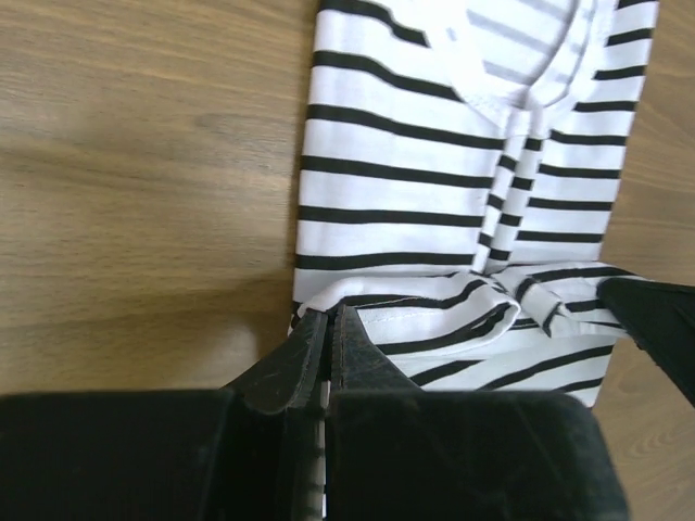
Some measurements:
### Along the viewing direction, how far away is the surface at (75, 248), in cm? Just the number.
13.2

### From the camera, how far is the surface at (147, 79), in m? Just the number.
0.133

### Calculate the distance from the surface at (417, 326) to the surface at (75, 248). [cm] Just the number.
12.3

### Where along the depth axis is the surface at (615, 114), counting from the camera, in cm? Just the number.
23.3

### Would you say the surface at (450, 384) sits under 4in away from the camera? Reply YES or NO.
NO.

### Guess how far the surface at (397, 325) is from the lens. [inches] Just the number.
6.6

